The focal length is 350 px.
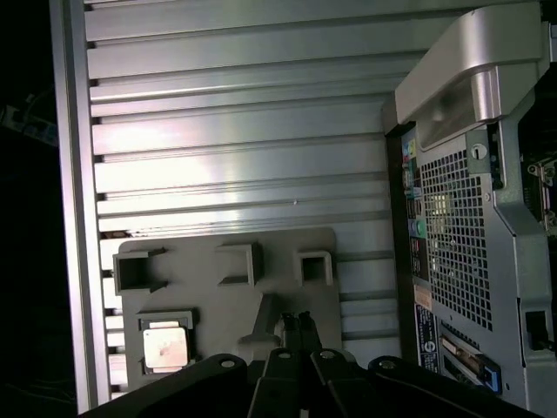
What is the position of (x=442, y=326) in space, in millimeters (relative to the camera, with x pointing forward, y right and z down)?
(311, 150, 100)

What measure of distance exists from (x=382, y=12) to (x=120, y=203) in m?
0.329

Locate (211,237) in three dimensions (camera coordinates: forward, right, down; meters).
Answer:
(0.345, -0.065, 0.022)

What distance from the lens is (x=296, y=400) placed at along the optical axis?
85 millimetres

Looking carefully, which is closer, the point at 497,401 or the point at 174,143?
the point at 497,401

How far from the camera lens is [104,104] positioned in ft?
1.168

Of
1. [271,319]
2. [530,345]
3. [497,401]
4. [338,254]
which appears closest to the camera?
[497,401]

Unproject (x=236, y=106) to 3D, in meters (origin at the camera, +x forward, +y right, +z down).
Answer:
(0.350, -0.041, -0.111)

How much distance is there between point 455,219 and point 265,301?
0.557 feet

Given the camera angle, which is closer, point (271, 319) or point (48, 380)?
point (271, 319)

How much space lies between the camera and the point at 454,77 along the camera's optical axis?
0.192 metres

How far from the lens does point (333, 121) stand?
34.5 centimetres

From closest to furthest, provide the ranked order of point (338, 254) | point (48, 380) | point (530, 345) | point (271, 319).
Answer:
point (530, 345), point (271, 319), point (338, 254), point (48, 380)

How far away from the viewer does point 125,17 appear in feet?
1.165

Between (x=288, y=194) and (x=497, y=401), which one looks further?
(x=288, y=194)

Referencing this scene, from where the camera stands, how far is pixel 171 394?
3.51 inches

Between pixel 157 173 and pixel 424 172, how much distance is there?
0.253 metres

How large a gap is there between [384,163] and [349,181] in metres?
0.039

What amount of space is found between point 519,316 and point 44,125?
143.0 centimetres

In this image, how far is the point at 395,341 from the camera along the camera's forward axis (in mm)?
342

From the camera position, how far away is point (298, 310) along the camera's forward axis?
0.342 metres

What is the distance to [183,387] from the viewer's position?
0.092m

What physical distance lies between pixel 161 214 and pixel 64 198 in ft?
0.341
